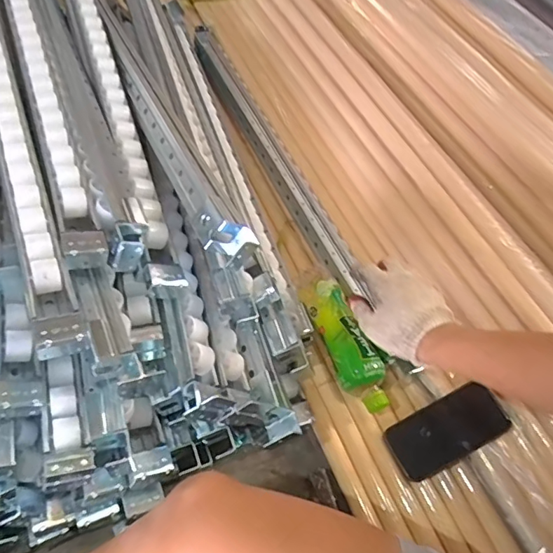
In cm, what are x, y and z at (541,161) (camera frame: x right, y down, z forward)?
(39.6, -17.2, 75.6)

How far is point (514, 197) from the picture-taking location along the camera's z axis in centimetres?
78.2

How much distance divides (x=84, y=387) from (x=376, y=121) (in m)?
0.65

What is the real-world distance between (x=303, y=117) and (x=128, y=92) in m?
0.36

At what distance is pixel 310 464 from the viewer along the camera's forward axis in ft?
2.17

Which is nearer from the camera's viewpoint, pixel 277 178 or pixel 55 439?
pixel 55 439

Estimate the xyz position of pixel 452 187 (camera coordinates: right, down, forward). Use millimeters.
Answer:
(272, -137, 779)

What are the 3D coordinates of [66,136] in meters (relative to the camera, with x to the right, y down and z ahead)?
(-0.262, -0.175, 0.625)

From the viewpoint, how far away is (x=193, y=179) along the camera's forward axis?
62.6 cm

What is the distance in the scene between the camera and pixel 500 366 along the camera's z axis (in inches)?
18.94

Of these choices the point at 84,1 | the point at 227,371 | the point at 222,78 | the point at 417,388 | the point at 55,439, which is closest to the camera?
the point at 55,439

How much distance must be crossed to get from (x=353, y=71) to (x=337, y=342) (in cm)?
55.3

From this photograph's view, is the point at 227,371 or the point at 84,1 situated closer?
the point at 227,371

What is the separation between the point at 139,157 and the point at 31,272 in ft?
0.78

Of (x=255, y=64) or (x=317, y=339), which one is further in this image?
(x=255, y=64)

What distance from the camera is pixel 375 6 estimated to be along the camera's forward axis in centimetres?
101.4

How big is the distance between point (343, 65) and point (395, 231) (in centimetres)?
38.2

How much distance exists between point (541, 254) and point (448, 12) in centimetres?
58.1

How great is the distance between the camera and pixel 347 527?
48.3 cm

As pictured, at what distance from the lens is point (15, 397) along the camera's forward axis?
50.7 cm

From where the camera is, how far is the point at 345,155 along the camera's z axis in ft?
2.90

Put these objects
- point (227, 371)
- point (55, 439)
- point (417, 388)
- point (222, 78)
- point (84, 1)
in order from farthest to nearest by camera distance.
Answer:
point (222, 78)
point (84, 1)
point (417, 388)
point (227, 371)
point (55, 439)

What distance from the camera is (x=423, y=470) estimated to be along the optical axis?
63.9 centimetres
